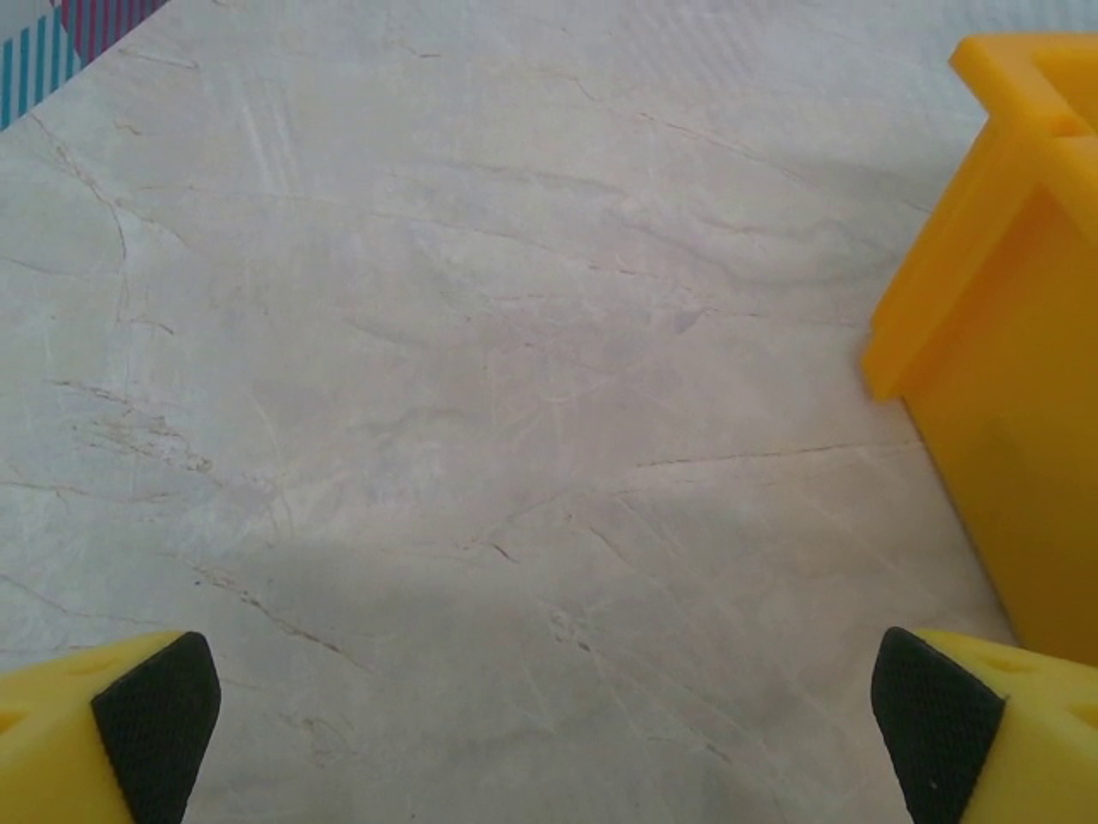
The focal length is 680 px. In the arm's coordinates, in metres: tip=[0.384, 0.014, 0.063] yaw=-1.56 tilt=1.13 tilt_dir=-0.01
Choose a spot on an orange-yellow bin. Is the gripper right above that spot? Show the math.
Orange-yellow bin: pixel (985, 321)
Going straight down, the gripper lands at: (533, 746)
Offset right in the picture ≈ 0.096 m
Offset up in the picture ≈ 0.074 m
Picture right, in the arm's axes = (cos(yaw), sin(yaw)) = (cos(-1.56), sin(-1.56)) = (0.011, -1.000)
Picture up, in the arm's axes = (-sin(yaw), cos(yaw)) = (1.000, 0.011)
Move = offset right × picture right + offset up × picture up = 0.096 × (0.011, -1.000) + 0.074 × (1.000, 0.011) = (0.075, -0.095) m
Target = tip + move = (0.384, 0.014) + (0.075, -0.095) = (0.459, -0.081) m
Distance to move = √(0.075² + (-0.095)²) = 0.121 m
Lined up (within 0.02 m)? 0.121 ≥ 0.02, so no
